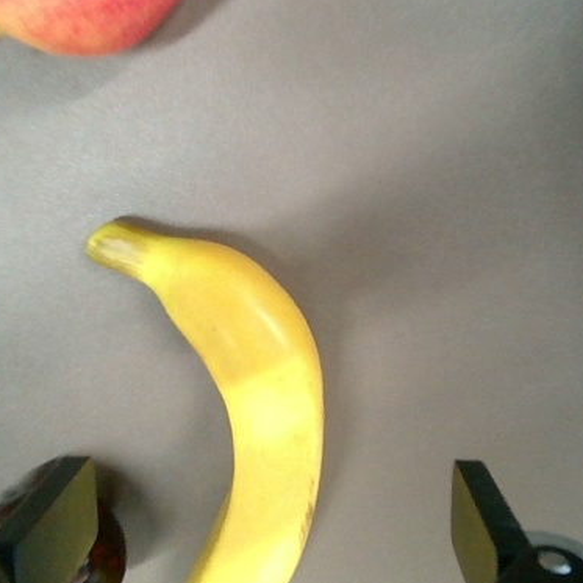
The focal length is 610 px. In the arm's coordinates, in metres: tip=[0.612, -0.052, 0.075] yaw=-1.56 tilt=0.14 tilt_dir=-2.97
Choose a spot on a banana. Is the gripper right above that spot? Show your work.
Banana: at (252, 414)
Going straight down, the gripper lands at: (278, 410)
Error right in the picture ≈ -0.009 m
Error up in the picture ≈ -0.002 m
Picture right, in the arm's axes = (cos(yaw), sin(yaw)) = (cos(-1.56), sin(-1.56)) = (0.011, -1.000)
Picture up, in the arm's axes = (-sin(yaw), cos(yaw)) = (1.000, 0.011)
Move = error right * picture right + error up * picture up = -0.009 * (0.011, -1.000) + (-0.002) * (1.000, 0.011) = (-0.002, 0.009) m
Goal = tip + move = (0.612, -0.052) + (-0.002, 0.009) = (0.610, -0.043) m
Length of the move = sqrt((-0.002)^2 + 0.009^2) = 0.009 m
Lined up (within 0.02 m)? 0.009 < 0.02, so yes
